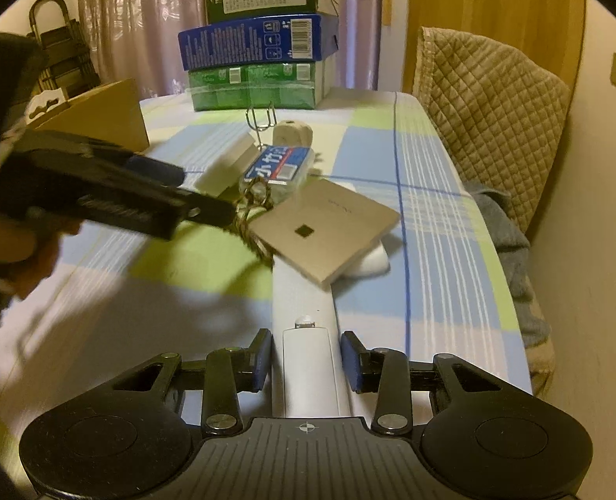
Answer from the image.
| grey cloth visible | Yes |
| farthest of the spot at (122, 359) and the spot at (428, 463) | The spot at (122, 359) |
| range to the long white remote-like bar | 15.2 centimetres |
